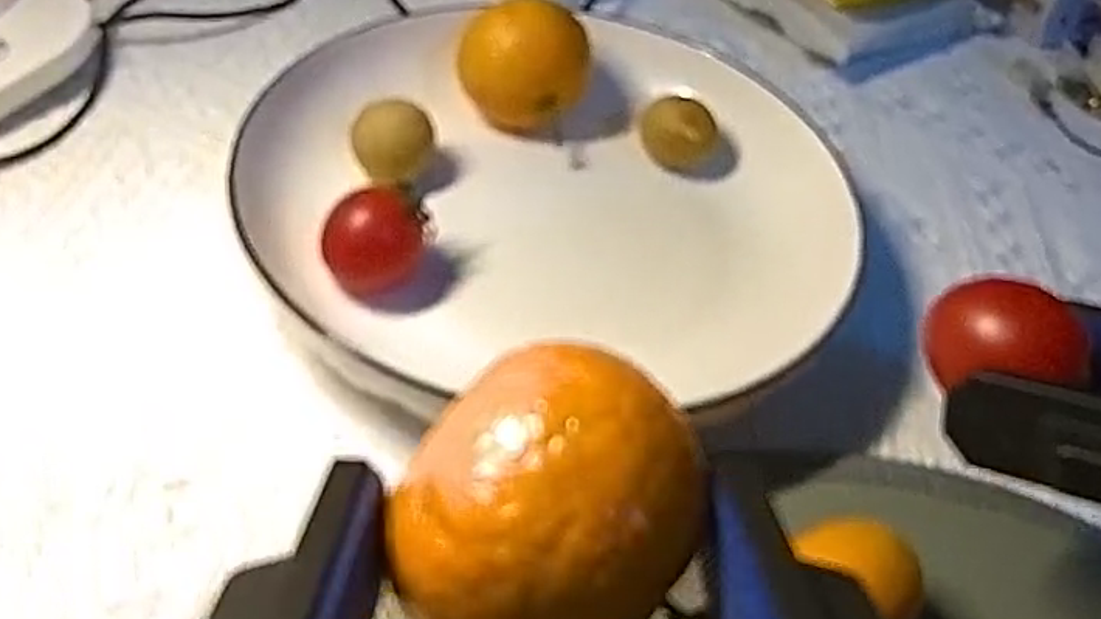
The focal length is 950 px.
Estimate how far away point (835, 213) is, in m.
0.267
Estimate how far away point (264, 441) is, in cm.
21.7
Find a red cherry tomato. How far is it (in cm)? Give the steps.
Location: (376, 228)
Endpoints: (327, 267), (420, 214)
Size in the image = √((420 − 327)² + (267 − 214)²) = 107 px
Physical size ≈ 2.7 cm
Distance from the camera = focal length × physical size ÷ size in the image = 950 × 2.7 ÷ 107 = 24.0 cm
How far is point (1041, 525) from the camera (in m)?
0.219
